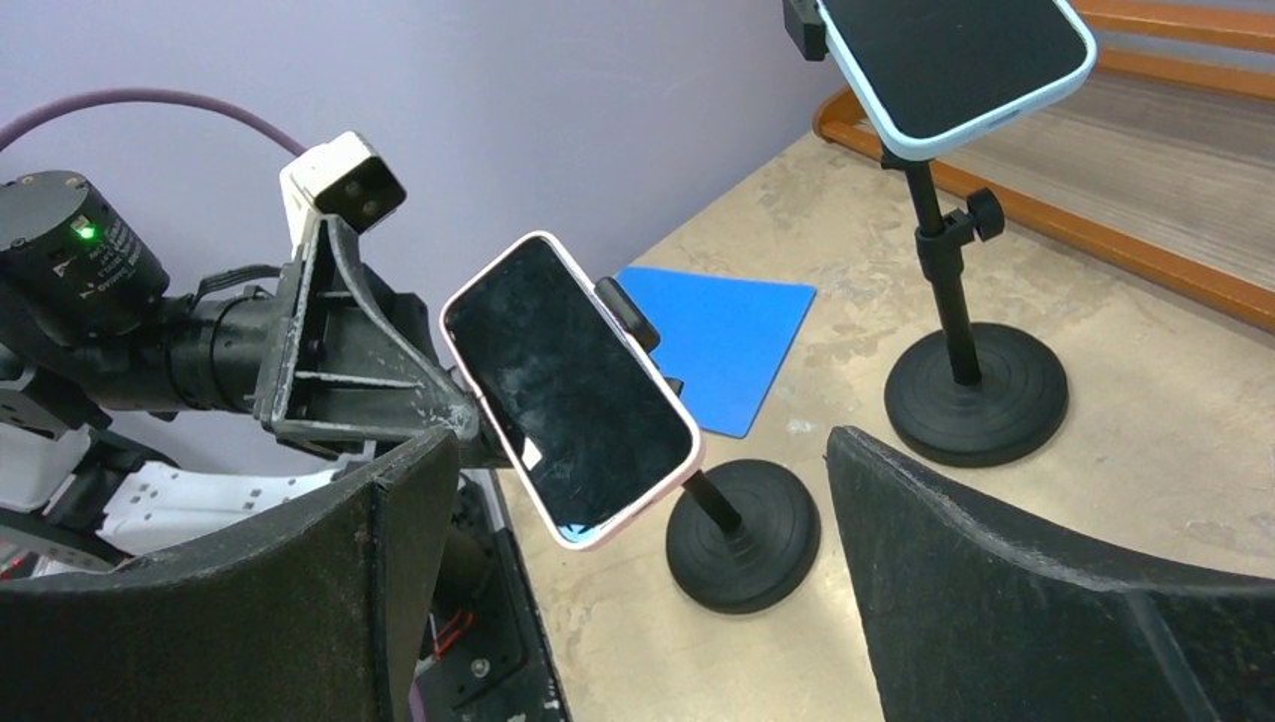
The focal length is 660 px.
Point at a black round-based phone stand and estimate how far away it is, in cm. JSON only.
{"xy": [741, 540], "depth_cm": 44.1}
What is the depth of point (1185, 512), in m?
0.35
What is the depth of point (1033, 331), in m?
0.45
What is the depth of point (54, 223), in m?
0.25
